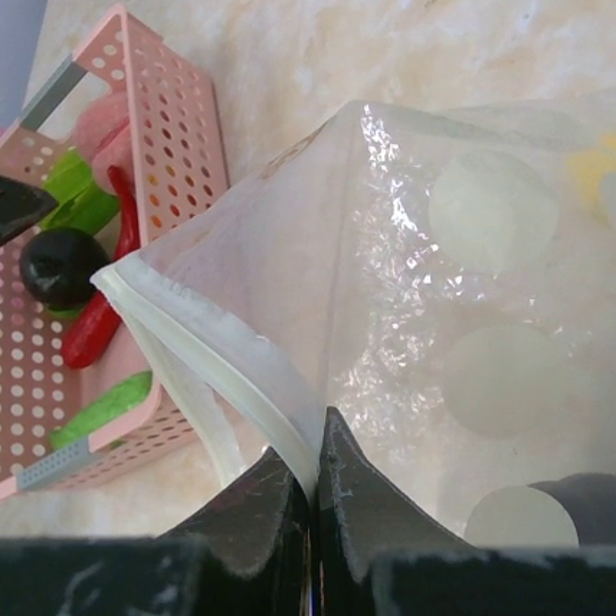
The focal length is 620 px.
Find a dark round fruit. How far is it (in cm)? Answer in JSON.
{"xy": [64, 256], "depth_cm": 46.6}
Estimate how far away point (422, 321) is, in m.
0.281
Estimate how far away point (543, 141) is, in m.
0.285
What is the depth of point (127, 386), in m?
0.392
